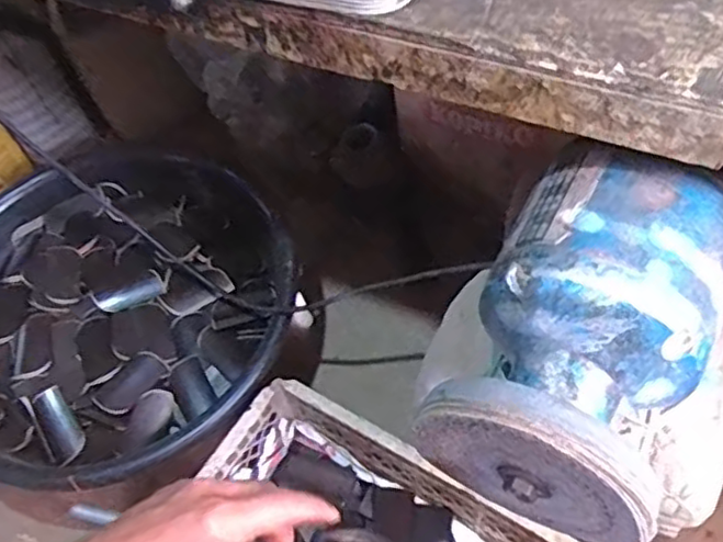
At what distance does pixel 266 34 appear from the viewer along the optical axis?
47.7 cm

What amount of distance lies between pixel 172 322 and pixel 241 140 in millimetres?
339

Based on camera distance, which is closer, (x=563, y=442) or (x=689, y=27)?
(x=563, y=442)

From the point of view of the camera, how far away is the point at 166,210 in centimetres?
94.0

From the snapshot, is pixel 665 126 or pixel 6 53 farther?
pixel 6 53

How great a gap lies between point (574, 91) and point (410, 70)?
103mm

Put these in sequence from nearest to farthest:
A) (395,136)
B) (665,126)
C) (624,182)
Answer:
(665,126)
(624,182)
(395,136)

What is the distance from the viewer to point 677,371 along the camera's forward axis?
41.2 centimetres

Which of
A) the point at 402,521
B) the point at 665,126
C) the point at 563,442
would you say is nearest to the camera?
the point at 563,442

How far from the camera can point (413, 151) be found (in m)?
0.921

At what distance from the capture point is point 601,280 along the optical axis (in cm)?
40.3

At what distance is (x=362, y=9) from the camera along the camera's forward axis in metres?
0.434

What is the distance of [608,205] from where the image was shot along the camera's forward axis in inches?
16.86

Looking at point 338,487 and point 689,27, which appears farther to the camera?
point 338,487

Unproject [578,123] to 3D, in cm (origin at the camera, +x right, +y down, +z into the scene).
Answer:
(12.9, -8.7, 42.2)

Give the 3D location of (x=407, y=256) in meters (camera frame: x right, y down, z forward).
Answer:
(0.061, -0.019, 0.942)

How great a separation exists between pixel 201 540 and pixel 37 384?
0.498m

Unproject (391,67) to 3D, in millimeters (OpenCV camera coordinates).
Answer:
(19, -128, 453)

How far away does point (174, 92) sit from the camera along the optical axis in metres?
1.009

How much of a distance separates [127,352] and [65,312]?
99 mm

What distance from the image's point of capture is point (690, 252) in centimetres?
41.5

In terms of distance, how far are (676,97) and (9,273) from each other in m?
0.789

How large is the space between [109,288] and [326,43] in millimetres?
498
